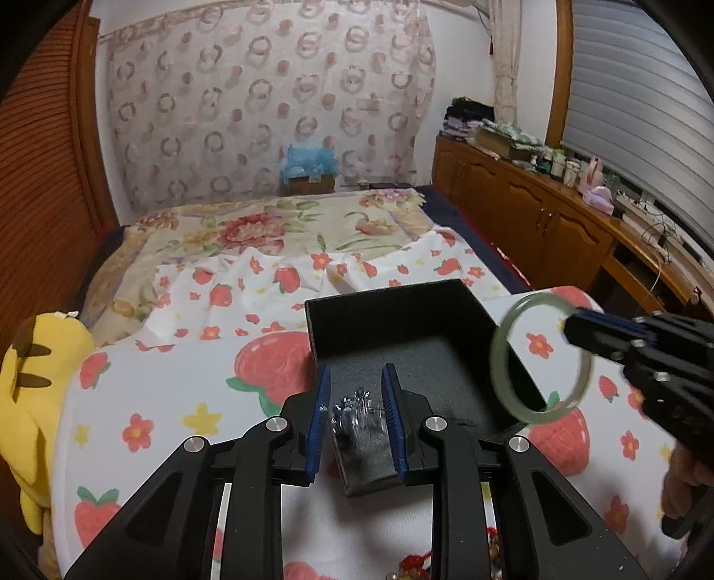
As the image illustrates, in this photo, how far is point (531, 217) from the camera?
119.4 cm

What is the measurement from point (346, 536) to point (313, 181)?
1755mm

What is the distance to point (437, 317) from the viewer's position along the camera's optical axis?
230 mm

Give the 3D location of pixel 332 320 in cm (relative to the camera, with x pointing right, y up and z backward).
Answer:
(-1.8, -1.2, -20.1)

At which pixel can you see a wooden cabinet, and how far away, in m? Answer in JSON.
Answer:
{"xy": [558, 223], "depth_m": 1.029}

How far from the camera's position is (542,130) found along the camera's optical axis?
124.1 cm

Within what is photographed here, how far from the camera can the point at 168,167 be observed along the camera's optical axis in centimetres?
139.1

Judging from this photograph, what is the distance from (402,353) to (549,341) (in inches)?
6.71

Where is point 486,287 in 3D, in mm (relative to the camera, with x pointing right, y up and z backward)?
(378, 46, -739)

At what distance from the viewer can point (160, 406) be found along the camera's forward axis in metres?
0.174

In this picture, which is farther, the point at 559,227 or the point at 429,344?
the point at 559,227

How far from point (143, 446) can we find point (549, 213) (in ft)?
5.143

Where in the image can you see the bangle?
[502,352]

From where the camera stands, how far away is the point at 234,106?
129.6 centimetres

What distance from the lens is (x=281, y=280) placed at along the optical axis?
0.695m

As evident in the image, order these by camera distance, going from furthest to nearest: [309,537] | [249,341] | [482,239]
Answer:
[482,239], [249,341], [309,537]

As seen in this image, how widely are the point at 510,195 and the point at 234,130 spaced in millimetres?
1761

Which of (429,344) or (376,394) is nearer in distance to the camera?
(376,394)

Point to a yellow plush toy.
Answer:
[26, 379]

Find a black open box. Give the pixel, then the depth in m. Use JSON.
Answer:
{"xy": [393, 308], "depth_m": 0.211}

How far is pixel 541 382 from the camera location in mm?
207
